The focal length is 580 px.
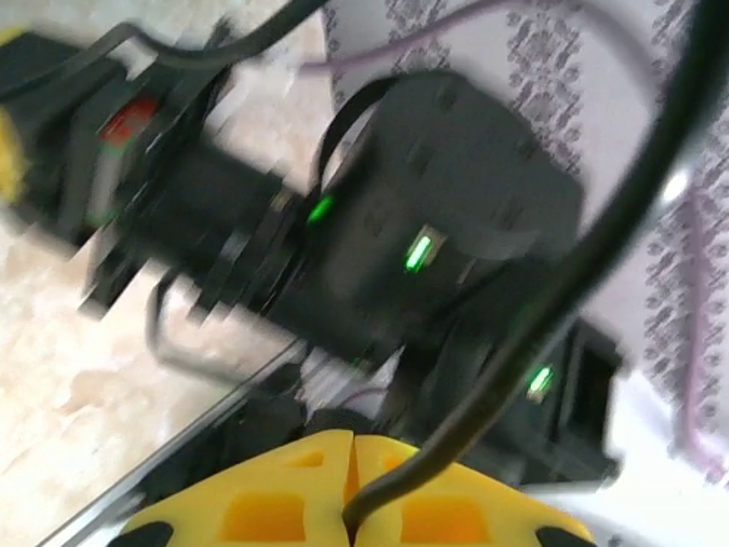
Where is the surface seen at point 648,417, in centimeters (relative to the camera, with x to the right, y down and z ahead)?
(11.6, 5.9, 24.2)

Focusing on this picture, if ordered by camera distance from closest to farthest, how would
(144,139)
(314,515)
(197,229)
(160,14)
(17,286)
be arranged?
(314,515) < (144,139) < (197,229) < (17,286) < (160,14)

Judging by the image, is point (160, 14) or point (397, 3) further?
point (397, 3)

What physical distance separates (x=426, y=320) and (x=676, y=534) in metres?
0.16

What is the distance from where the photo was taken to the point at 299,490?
7.3 centimetres

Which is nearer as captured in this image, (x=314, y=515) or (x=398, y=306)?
(x=314, y=515)

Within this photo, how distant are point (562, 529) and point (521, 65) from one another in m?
0.59

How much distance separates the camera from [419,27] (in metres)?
0.62

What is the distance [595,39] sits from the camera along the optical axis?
55.1cm

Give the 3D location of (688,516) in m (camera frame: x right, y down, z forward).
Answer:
(0.133, 0.100, 0.244)

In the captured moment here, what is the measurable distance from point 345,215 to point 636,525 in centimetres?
19.3

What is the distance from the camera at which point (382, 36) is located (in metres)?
0.65

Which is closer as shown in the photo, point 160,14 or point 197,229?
point 197,229

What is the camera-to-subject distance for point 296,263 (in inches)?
8.05

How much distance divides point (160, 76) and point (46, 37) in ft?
0.18

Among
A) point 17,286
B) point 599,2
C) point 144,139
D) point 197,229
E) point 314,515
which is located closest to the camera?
point 314,515

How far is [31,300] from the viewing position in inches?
13.37

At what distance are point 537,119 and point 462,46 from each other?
0.365ft

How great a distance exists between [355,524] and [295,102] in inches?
20.93

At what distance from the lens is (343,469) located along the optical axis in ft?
0.26

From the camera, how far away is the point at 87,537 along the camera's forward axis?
0.38 m

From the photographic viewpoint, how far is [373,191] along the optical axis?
0.15m

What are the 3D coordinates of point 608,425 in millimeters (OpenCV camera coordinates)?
(92, 57, 224)
